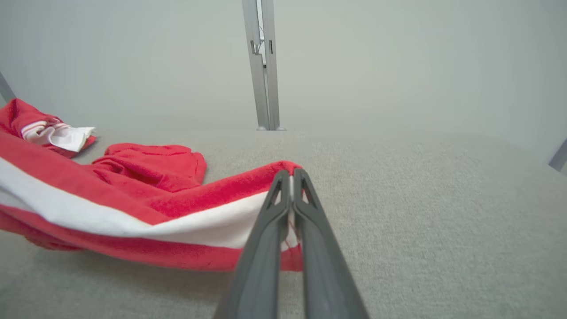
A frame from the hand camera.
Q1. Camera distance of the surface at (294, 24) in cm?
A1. Relative to the camera, the surface at (294, 24) sits at a depth of 58.3 cm.

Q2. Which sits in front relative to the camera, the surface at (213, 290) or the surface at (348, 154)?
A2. Comparing the surface at (213, 290) and the surface at (348, 154), the smaller distance from the camera belongs to the surface at (213, 290).

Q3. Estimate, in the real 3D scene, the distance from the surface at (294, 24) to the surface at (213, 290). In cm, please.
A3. Straight-line distance, the surface at (294, 24) to the surface at (213, 290): 62.3 cm.

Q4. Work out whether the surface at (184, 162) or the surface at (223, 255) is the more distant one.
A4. When the surface at (184, 162) and the surface at (223, 255) are compared by camera distance, the farther is the surface at (184, 162).

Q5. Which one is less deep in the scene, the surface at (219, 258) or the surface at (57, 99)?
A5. Of the surface at (57, 99) and the surface at (219, 258), the one nearer the lens is the surface at (219, 258).

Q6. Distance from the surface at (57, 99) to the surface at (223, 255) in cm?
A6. The straight-line distance between the surface at (223, 255) and the surface at (57, 99) is 109.3 cm.

